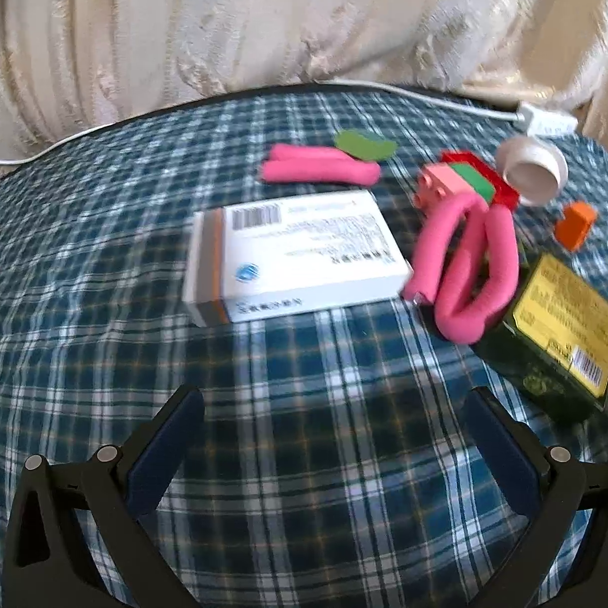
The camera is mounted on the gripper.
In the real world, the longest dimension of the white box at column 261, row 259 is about 100 mm.
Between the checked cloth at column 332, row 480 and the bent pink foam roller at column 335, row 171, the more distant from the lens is the bent pink foam roller.
